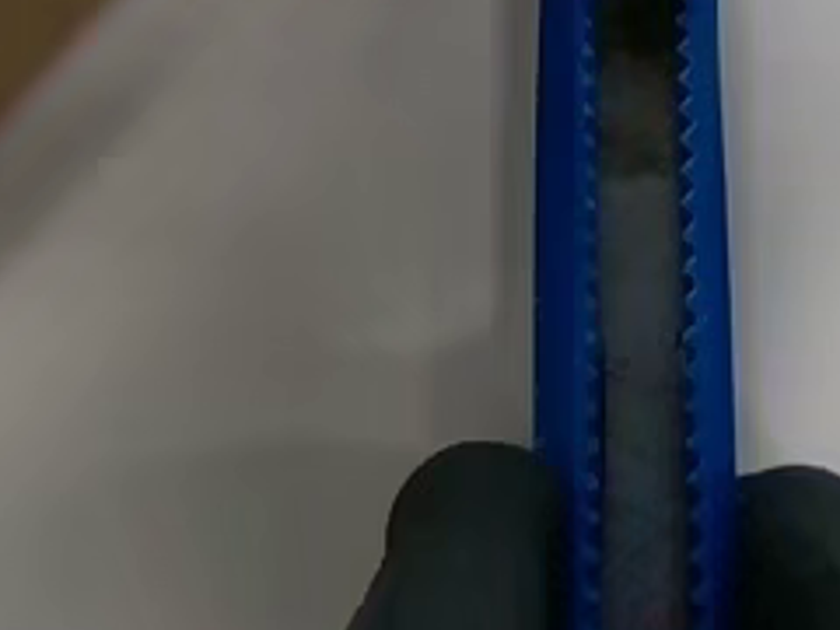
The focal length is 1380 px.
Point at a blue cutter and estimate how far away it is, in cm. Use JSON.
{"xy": [635, 288], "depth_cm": 10.2}
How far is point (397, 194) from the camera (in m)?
0.113
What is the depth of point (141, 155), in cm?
11.7
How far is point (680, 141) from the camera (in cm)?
10.6
